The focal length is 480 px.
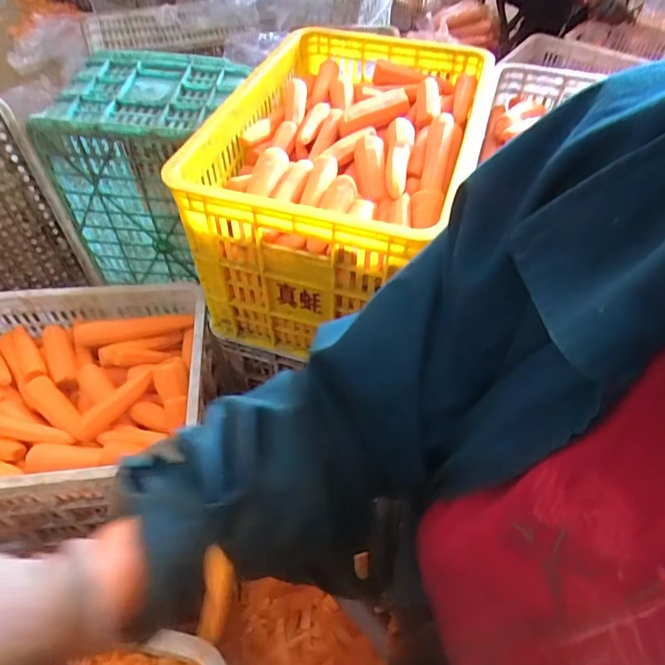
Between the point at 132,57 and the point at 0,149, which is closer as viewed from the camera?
the point at 0,149

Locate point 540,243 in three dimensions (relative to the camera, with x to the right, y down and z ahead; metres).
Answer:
(0.088, -0.038, 0.202)

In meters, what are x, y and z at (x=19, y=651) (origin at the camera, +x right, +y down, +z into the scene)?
(-0.132, 0.134, 0.201)

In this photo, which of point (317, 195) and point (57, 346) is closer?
point (317, 195)

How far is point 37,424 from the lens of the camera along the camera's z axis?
755 mm

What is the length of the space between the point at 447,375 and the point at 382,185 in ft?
1.549

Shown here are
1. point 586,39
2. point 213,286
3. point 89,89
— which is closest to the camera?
point 213,286

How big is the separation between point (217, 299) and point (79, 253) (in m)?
0.625

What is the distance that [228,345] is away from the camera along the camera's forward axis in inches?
32.02

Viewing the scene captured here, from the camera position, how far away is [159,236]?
38.32 inches

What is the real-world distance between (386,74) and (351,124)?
0.689ft

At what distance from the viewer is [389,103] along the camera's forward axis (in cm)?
76.1

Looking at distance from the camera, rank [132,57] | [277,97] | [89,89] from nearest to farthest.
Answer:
[277,97]
[89,89]
[132,57]

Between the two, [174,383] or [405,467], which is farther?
[174,383]

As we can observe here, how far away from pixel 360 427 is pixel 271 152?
0.496 m

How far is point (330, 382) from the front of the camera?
0.297m

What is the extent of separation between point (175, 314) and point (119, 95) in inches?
17.59

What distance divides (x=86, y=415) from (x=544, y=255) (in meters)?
0.761

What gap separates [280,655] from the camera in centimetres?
62.5

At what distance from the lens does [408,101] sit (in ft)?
2.538

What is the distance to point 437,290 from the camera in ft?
0.862

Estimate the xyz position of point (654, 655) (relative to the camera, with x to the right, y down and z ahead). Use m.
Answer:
(0.130, 0.130, 0.192)

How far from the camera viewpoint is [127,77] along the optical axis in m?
1.001
